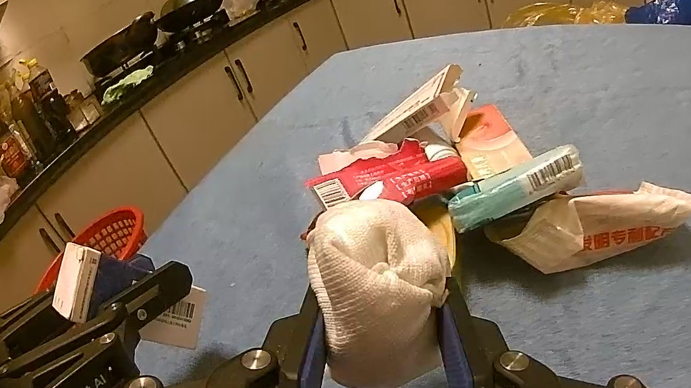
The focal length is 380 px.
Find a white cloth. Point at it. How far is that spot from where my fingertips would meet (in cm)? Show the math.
Where the fingertips would meet: pixel (382, 292), depth ~ 12.9 cm
White cloth: pixel (378, 270), depth ~ 10.3 cm
Forward = object depth - fingertip depth = 10.3 - 12.9 = -2.6 cm
Right of the fingertips ~ -0.1 cm
Down from the fingertips ~ -1.4 cm
Distance = sqrt(forward**2 + right**2 + down**2) = sqrt((-2.6)**2 + (-0.1)**2 + (-1.4)**2) = 3.0 cm
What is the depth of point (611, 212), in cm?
17.0
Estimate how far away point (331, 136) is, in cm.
40.8
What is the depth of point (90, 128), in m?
0.747
